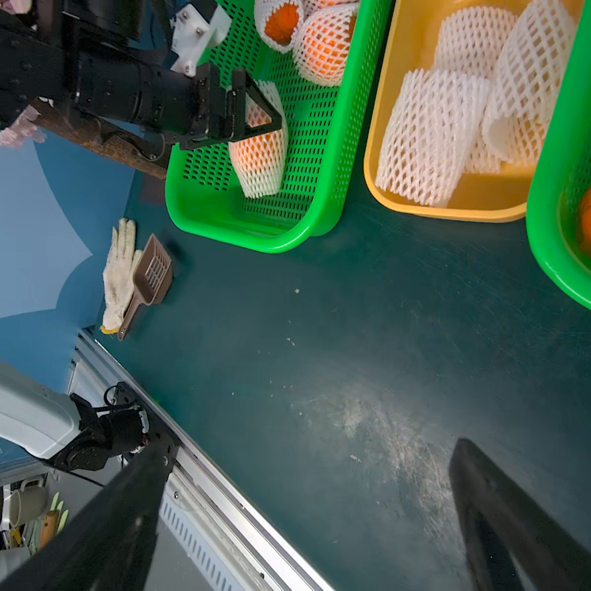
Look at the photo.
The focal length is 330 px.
lateral correction for the perforated green plastic basket seen at [215, 193]: left
end effector to the perforated green plastic basket seen at [215, 193] axial: 429 mm
